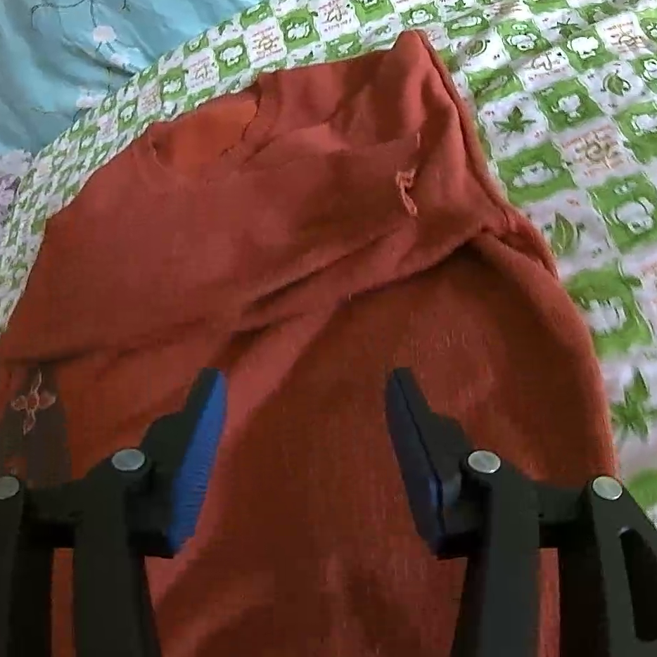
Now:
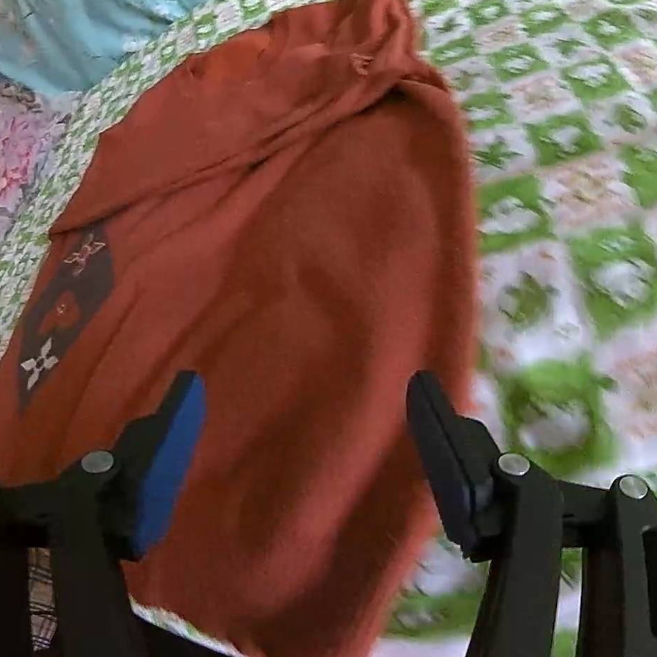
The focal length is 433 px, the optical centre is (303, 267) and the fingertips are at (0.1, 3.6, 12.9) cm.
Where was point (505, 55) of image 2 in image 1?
[613, 193]
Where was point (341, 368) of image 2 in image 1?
out of view
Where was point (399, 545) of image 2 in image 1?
out of view
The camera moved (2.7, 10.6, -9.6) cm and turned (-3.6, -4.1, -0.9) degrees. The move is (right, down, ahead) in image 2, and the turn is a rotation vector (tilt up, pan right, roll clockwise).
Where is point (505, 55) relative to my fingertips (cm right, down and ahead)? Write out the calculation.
In image 1: (613, 193)
Lens distortion: too large to triangulate
Depth by eye ≈ 25.7 cm
Right of the camera ≈ 14.4 cm
Down from the camera ≈ -15.1 cm
From the fingertips = (right, down, depth) - fingertips = (14.4, -15.1, 25.7) - (0.1, 3.6, 12.9) = (14.3, -18.7, 12.8) cm
Between the fingers? no
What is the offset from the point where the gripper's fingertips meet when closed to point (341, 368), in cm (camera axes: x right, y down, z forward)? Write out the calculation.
In image 1: out of view, so can't triangulate
Depth by eye ≈ 17.0 cm
Right of the camera = (x - centre x) * depth / focal length = (341 - 303) * 17.0 / 433 = 1.5 cm
Down from the camera = (y - centre y) * depth / focal length = (368 - 267) * 17.0 / 433 = 4.0 cm
From the fingertips = (right, down, depth) - fingertips = (1.5, 4.0, 17.0) - (0.1, 3.6, 12.9) = (1.4, 0.4, 4.1) cm
Between the fingers? no
